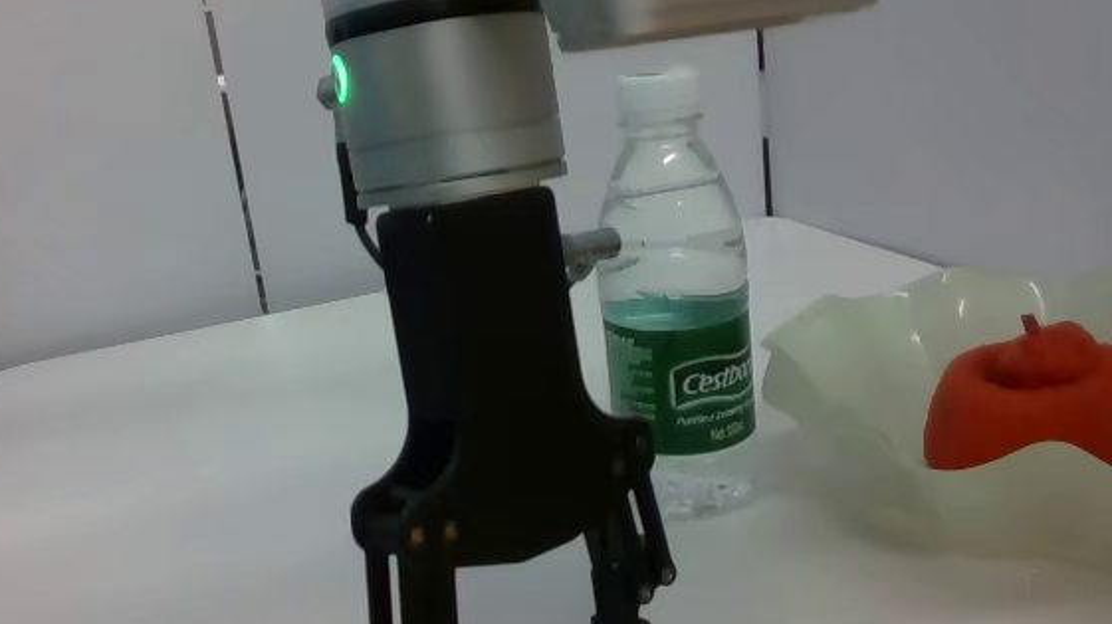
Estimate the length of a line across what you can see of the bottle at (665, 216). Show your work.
Physical size ≈ 15.3 cm
Endpoints: (649, 75), (693, 455)
Size in the image = √((693 - 649)² + (455 - 75)²) = 383 px
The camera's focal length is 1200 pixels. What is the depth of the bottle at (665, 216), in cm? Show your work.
Depth = focal length × physical size / size in the image = 1200 × 15.3 / 383 = 47.9 cm
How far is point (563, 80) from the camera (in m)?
0.919
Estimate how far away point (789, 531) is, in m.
0.480
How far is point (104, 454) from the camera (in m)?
0.651
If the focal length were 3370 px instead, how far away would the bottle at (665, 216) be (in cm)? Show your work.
Depth = focal length × physical size / size in the image = 3370 × 15.3 / 383 = 134.6 cm
